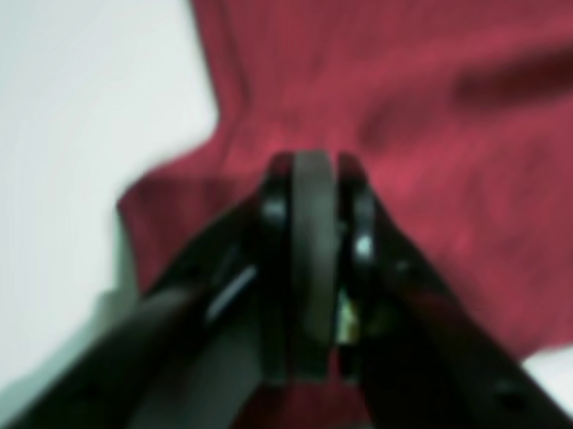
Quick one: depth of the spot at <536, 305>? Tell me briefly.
Roughly 13.0 cm from the viewpoint.
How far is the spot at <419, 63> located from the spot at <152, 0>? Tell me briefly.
Somewhere around 8.7 cm.
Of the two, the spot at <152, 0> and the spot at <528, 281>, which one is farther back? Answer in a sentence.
The spot at <152, 0>, it's more distant.
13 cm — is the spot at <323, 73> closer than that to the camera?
No.
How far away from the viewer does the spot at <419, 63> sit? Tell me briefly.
Looks like 15.6 cm.
